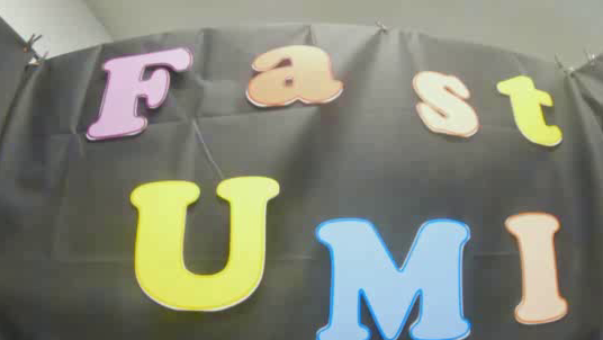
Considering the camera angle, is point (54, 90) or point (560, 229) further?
point (54, 90)

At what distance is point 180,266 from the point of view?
0.720m

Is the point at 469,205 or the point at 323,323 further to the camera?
the point at 469,205

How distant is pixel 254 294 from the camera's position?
2.327 feet

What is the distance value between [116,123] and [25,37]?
70.1 cm

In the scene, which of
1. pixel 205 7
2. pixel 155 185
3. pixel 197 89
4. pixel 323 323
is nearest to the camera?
pixel 323 323

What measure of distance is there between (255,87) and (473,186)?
24.28 inches

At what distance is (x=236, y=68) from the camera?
968mm

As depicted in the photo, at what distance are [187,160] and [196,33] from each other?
0.524m

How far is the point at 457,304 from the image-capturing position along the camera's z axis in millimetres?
710

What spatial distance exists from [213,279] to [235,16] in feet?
6.783

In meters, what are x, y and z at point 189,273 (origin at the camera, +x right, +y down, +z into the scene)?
(-0.242, 0.245, 0.716)

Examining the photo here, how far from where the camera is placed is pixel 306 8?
2.067 m

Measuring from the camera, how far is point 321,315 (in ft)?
2.290

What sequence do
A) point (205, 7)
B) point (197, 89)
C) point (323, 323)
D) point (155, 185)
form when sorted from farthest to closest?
point (205, 7) → point (197, 89) → point (155, 185) → point (323, 323)

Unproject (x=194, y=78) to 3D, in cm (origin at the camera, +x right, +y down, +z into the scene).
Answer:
(-28.5, -30.5, 95.3)

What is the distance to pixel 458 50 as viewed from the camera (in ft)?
3.440

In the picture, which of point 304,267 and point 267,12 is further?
point 267,12

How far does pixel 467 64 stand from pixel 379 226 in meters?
0.691

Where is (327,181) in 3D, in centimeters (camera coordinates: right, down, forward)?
(6.0, 2.9, 82.6)

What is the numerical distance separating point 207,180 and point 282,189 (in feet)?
0.578

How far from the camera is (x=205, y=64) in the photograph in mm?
975

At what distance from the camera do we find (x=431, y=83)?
0.965m
